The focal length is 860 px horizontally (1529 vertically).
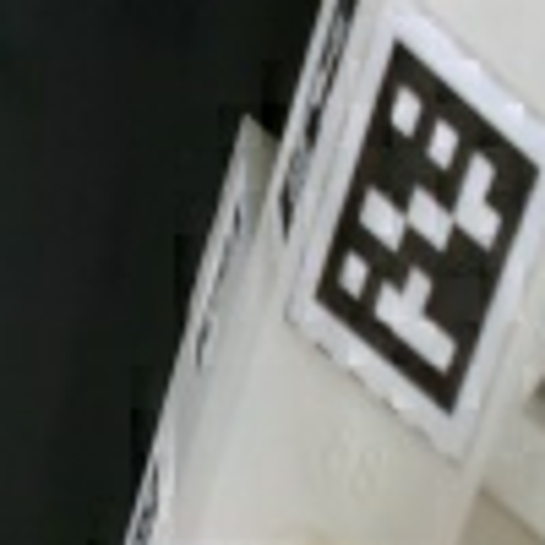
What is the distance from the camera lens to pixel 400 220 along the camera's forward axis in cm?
10.7

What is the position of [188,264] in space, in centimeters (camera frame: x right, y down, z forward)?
(-2.0, -0.1, 20.7)

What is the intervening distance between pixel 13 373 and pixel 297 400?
0.120m

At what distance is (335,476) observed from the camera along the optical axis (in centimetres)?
11.2

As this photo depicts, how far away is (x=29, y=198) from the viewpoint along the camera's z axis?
20.4cm

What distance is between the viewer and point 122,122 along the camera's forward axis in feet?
0.663

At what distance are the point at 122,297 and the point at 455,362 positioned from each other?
115 millimetres

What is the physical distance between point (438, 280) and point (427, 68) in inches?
0.58

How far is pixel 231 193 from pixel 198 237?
16 mm

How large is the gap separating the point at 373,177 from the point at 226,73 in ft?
0.327

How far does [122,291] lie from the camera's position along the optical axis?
0.208 meters

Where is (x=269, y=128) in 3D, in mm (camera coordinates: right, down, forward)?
(-1, -19, 204)

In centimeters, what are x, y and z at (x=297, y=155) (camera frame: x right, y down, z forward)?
(0.3, -0.9, 11.7)

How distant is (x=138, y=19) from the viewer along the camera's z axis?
0.199 meters

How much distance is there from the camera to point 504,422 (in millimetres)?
120

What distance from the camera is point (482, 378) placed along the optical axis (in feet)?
0.362

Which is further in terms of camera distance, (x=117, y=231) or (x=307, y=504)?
(x=117, y=231)

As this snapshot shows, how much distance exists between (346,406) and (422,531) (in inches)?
0.56

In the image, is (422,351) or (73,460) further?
(73,460)

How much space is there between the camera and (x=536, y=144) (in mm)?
106

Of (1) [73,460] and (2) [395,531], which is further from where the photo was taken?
(1) [73,460]
